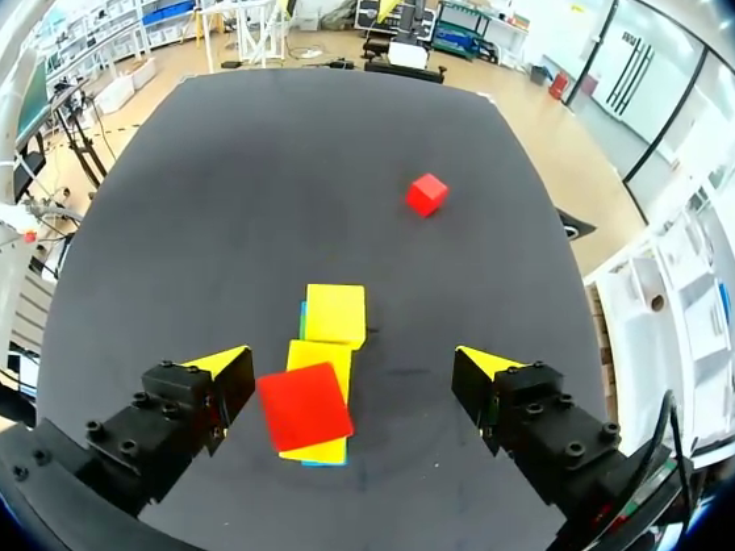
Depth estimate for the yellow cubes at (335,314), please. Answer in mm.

Roughly 138 millimetres

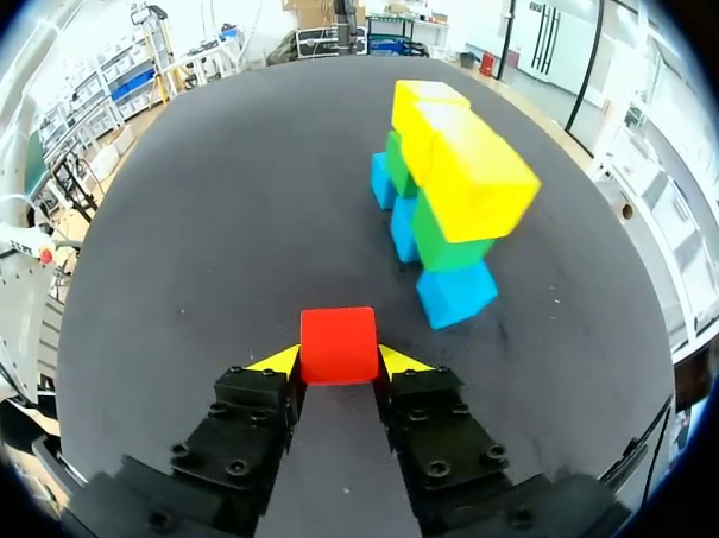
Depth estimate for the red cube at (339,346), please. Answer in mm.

Roughly 96 millimetres

